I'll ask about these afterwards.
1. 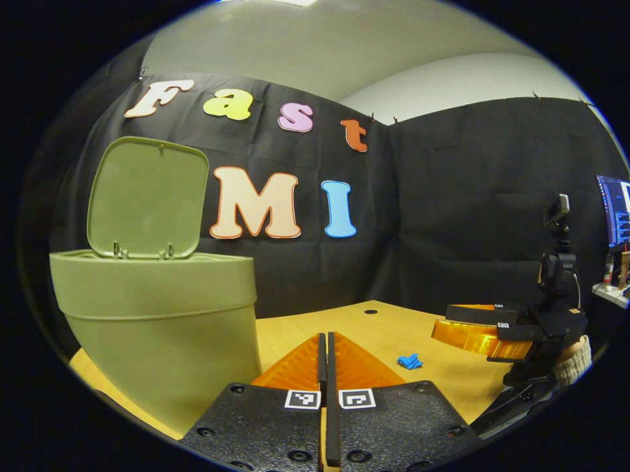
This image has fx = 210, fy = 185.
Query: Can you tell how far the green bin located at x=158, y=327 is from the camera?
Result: about 10.2 cm
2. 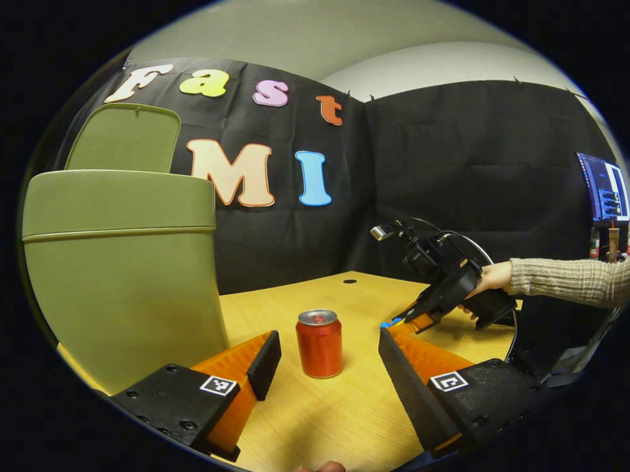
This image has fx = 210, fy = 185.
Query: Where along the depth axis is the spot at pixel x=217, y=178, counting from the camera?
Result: about 65.5 cm
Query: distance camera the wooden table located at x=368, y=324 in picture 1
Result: about 62.4 cm
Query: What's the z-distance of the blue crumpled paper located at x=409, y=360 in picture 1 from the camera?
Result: about 33.3 cm
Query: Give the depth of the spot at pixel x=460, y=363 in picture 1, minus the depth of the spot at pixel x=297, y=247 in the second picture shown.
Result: -56.9 cm
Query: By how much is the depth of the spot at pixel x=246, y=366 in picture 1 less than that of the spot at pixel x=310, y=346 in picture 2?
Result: 5.9 cm
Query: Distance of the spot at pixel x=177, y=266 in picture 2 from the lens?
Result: about 12.3 cm
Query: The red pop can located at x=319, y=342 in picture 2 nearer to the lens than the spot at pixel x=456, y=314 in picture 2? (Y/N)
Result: Y
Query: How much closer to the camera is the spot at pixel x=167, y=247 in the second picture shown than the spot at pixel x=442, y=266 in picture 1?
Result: 76.5 cm
